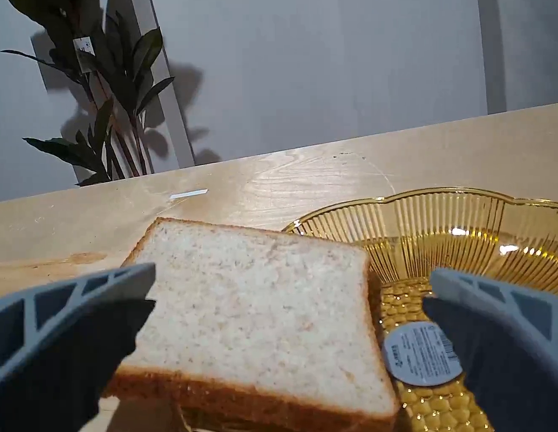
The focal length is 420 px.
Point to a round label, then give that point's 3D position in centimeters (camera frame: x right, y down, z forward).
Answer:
[424, 351], at (6.7, 6.4, 19.3)

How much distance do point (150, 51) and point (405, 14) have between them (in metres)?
0.975

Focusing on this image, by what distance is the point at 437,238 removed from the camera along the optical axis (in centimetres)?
25.2

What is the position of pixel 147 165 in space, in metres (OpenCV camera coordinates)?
(-0.564, -0.206, 1.751)

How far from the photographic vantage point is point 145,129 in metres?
1.708

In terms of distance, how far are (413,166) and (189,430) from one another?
32.0 centimetres

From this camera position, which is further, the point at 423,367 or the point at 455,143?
the point at 455,143

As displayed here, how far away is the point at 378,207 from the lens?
27.1 centimetres

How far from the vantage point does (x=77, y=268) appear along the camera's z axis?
1.030 feet

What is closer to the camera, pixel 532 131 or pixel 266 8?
pixel 532 131

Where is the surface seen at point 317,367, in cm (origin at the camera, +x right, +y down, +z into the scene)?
(1.5, 6.1, 16.8)

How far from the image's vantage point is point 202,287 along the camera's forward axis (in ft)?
0.665

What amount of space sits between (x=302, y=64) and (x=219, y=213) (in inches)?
57.83

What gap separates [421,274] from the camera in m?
0.242

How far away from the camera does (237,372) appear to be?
16.0 centimetres

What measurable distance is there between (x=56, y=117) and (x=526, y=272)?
1.925m

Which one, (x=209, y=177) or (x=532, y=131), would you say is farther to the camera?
(x=209, y=177)

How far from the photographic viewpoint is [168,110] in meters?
1.733
